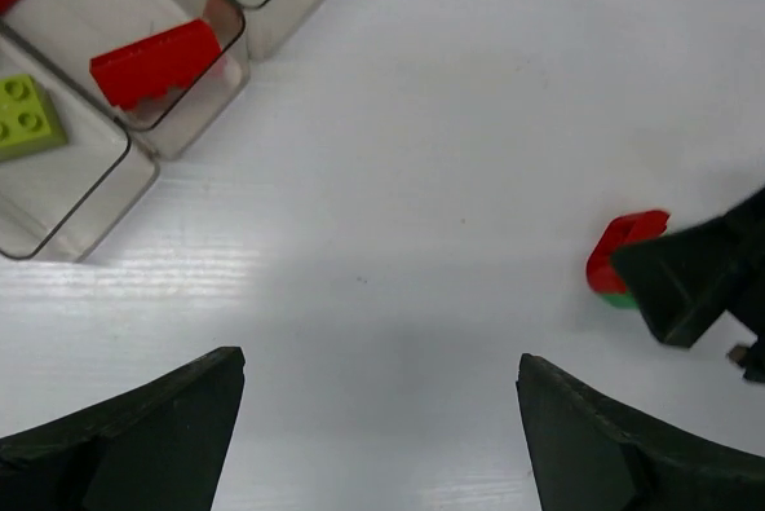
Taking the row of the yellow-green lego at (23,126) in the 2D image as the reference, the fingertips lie below it.
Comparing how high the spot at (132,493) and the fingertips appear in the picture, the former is lower.
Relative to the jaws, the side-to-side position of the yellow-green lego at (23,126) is 7.3 inches to the left.
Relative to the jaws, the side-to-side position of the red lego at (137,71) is 5.0 inches to the left.
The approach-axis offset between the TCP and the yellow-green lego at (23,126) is 5.8 inches.
